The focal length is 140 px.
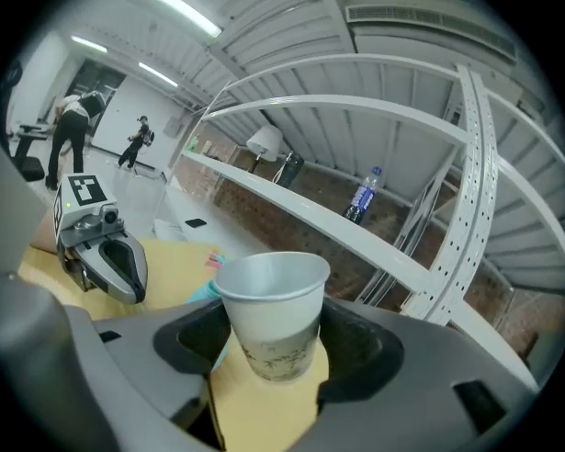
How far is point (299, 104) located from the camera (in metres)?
0.486

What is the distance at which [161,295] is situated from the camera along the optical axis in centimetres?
18.7

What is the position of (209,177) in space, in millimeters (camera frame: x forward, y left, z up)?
(1980, 1156, 772)

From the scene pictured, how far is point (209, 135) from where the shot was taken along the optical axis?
7.902ft

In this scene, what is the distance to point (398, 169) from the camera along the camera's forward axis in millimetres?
547

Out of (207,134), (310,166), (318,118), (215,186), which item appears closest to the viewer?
(318,118)

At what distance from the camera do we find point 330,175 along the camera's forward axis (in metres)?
1.042

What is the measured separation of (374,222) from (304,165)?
744mm

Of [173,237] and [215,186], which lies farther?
[215,186]

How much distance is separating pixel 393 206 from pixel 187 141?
6.263 feet

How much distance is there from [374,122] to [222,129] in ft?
4.663

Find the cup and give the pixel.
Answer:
(272,310)

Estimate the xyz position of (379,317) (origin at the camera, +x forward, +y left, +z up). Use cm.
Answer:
(5.2, -4.7, -4.3)

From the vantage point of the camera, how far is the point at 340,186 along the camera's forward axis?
99.1cm

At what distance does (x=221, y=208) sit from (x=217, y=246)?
4.323 feet

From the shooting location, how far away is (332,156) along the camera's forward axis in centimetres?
83.6

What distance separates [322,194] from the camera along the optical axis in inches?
41.38

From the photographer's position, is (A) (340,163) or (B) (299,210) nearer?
(B) (299,210)
